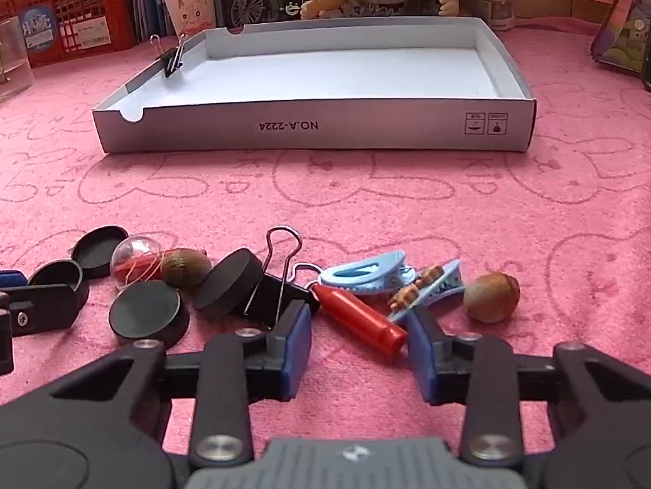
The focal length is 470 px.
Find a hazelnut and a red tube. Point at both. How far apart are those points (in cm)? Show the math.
Hazelnut: at (493, 297), depth ≈ 17.0 cm
Red tube: at (361, 319), depth ≈ 16.8 cm
Difference in the image plane ≈ 5.0 cm
Depth difference = 17.0 - 16.8 = 0.2 cm
Distance = √(difference in the image plane² + depth difference²) = √(5.0² + 0.2²) = 5.0 cm
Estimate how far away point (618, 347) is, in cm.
15.7
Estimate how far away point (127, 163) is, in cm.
30.0
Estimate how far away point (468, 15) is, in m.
0.49
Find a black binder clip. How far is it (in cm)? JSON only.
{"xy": [276, 294], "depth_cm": 17.6}
